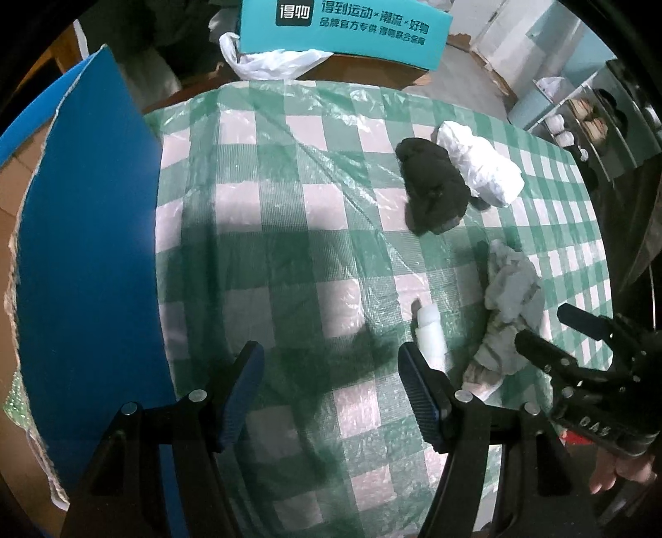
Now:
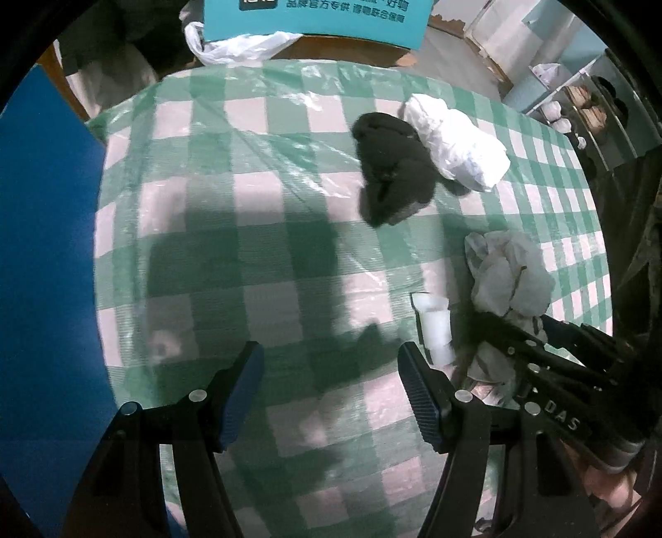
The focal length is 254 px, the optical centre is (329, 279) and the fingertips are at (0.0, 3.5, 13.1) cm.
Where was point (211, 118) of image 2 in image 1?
[275, 131]
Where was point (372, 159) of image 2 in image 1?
[418, 179]
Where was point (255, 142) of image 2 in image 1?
[318, 157]
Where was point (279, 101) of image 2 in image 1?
[334, 120]
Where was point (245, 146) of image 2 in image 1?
[310, 159]
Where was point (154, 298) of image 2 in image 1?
[231, 291]
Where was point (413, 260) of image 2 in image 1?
[447, 264]
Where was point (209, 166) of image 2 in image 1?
[279, 175]
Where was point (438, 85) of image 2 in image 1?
[462, 111]
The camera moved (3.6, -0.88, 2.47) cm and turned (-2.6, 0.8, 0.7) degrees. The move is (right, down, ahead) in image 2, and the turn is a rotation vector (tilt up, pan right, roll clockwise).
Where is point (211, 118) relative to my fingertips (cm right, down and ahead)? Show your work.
Match in image 1: (275, 131)
Lens distortion: too large to triangulate
Estimated depth ≈ 13.4 cm
Right of the camera ≈ -8.0 cm
Down from the camera ≈ -10.9 cm
Offset = (right, down, depth) − fingertips = (-8.0, -10.9, 13.4) − (0.0, 3.5, 13.1) = (-8.0, -14.4, 0.3) cm
If I closed now, would that point be between the fingertips? no
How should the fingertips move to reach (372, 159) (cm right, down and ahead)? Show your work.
Match in image 1: (418, 179)
Lens distortion: too large to triangulate
Estimated depth ≈ 15.1 cm
Right of the camera ≈ 2.8 cm
Down from the camera ≈ -7.8 cm
Offset = (right, down, depth) − fingertips = (2.8, -7.8, 15.1) − (0.0, 3.5, 13.1) = (2.8, -11.3, 2.0) cm
If I closed now, would that point be between the fingertips? no
